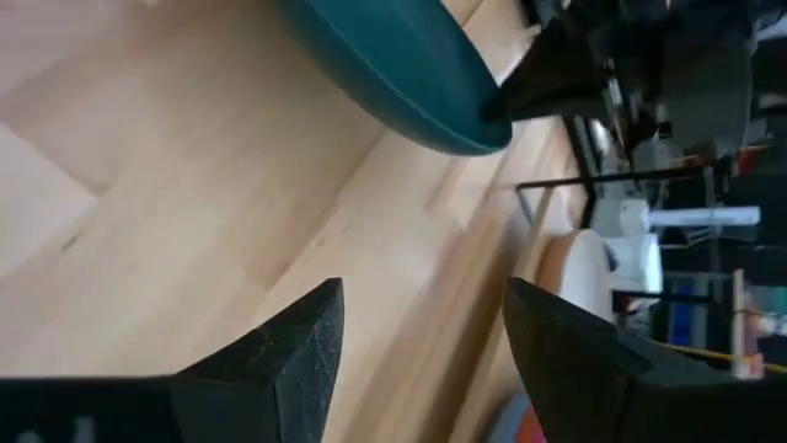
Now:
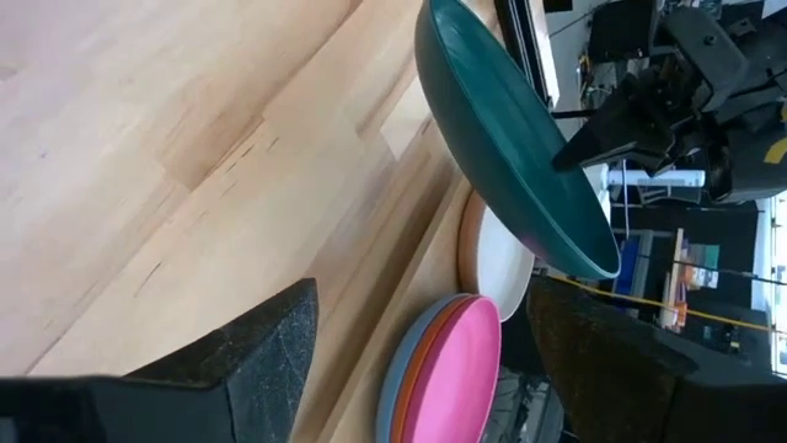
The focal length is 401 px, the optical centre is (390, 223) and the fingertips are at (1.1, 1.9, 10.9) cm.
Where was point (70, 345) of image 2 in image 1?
out of view
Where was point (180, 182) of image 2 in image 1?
[259, 284]
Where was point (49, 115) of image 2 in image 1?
[139, 227]
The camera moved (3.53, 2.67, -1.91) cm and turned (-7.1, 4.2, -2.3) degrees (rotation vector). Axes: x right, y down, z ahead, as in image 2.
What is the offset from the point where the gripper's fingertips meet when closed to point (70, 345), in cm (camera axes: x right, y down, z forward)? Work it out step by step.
Same point in image 1: out of view, so can't triangulate
Estimated depth ≈ 20.1 cm
Right of the camera ≈ -16.3 cm
Down from the camera ≈ 6.2 cm
From the fingertips = (right, down, depth) - fingertips = (-16.3, 6.2, 20.1) - (1.1, 1.9, 10.9) = (-17.4, 4.3, 9.2) cm
Would the fingertips close on that exact spot? no
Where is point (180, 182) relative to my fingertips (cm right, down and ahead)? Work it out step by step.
Same point in image 1: (259, 284)
Lens distortion: small
With the camera's turn undone = (259, 284) rotated by (7.1, -4.2, 2.3) degrees = (226, 229)
Disparity in y = 229 - 182 = 47 px
Pixels from centre = 229 - 223 = 6 px
Depth = (focal length * move down - pixels from centre * move ahead) / disparity = (401 * 2.67 - 6 * (-1.91)) / 47 = (1070.67 - (-11.46)) / 47 = 1082.13 / 47 = 23.0 cm
Right of the camera ≈ -12.2 cm
Down from the camera ≈ -2.4 cm
From the fingertips = (right, down, depth) - fingertips = (-12.2, -2.4, 23.0) - (1.1, 1.9, 10.9) = (-13.3, -4.3, 12.1) cm
Would the fingertips close on that exact spot? no
